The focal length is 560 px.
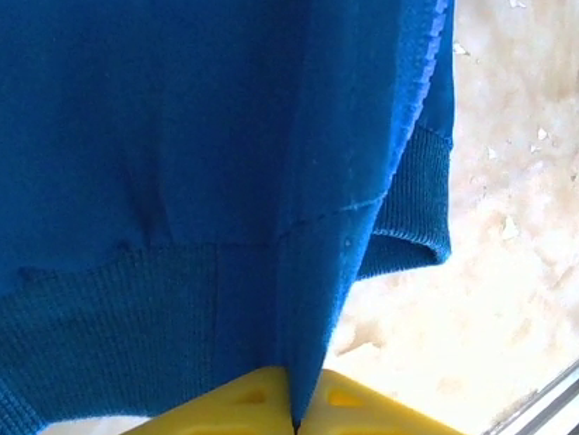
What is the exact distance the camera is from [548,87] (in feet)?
0.977

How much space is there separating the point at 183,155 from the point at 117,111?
0.020 m

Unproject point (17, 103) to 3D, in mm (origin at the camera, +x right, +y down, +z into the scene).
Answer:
(-67, -28, 134)

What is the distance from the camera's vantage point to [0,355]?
138mm

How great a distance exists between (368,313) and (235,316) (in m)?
0.098

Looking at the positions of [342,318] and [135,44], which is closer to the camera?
[135,44]

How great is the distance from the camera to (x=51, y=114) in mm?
138

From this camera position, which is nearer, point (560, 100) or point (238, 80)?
point (238, 80)

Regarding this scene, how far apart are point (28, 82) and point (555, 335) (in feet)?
1.003

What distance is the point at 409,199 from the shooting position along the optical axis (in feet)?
0.623

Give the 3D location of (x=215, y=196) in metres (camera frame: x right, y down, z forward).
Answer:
(-0.020, -0.006, 0.147)

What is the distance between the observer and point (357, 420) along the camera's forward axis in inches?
2.93

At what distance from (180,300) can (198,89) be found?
0.184ft

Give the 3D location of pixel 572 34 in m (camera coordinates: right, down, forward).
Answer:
(0.162, -0.104, 0.309)

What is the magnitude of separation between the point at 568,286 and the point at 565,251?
0.073 ft

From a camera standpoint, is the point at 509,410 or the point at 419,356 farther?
the point at 509,410

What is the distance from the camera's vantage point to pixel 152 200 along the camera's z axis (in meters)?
0.146

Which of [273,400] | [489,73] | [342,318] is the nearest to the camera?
[273,400]

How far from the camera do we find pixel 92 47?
0.139m

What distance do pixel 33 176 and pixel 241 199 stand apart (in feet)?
0.171

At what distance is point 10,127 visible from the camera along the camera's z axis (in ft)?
0.440

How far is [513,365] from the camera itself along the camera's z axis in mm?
297

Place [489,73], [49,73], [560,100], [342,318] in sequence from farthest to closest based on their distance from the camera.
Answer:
[560,100], [489,73], [342,318], [49,73]
